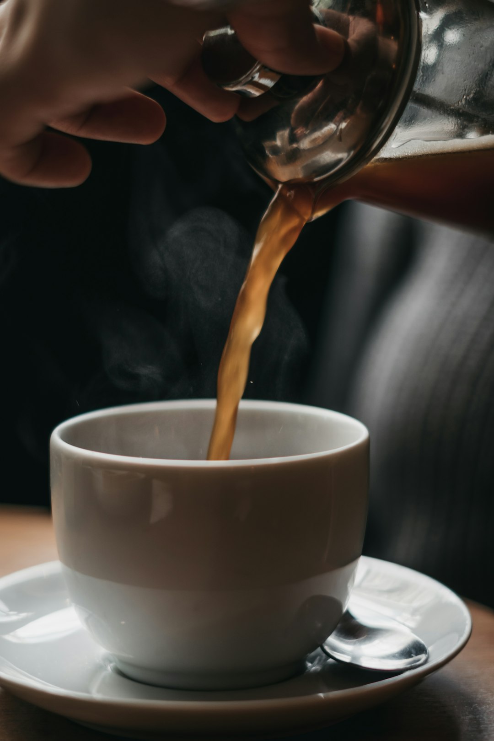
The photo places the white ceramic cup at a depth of 325 mm.
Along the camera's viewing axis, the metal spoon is 362 mm out.
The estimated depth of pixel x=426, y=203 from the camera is 422 mm.
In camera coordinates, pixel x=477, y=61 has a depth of 387 mm.
